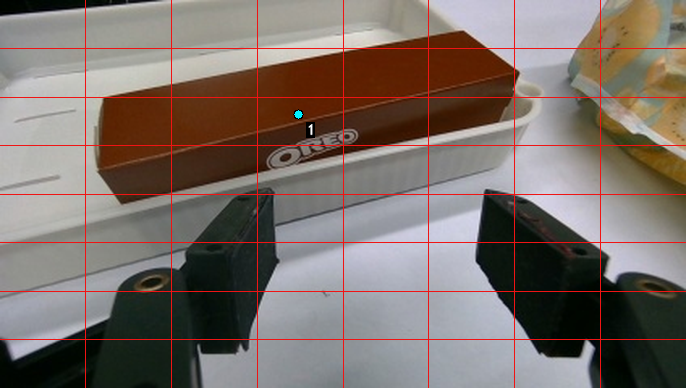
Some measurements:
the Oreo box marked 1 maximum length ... 18.5 cm
